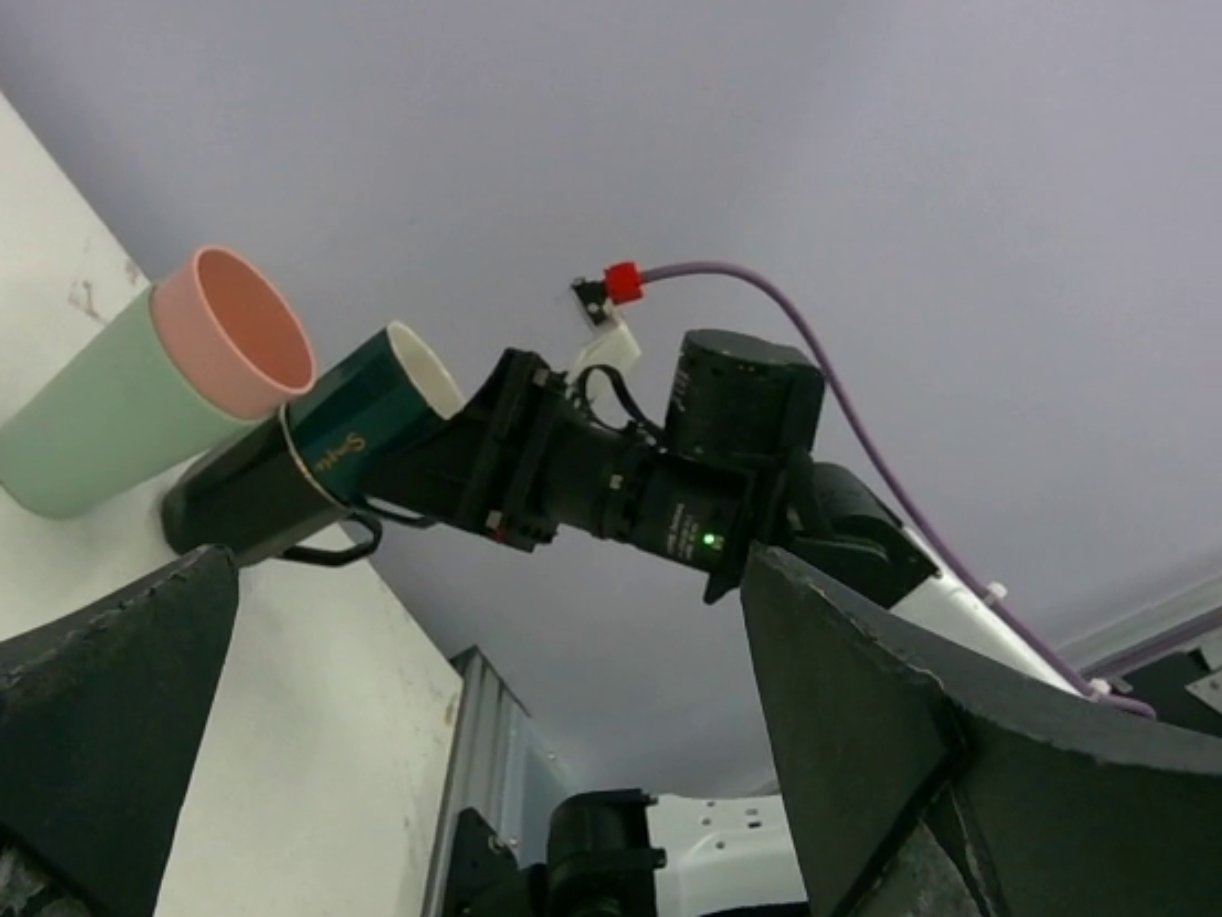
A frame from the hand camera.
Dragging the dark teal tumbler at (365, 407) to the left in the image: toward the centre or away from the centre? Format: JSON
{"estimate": "away from the centre"}
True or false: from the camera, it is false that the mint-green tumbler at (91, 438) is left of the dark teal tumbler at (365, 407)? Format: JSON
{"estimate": "false"}
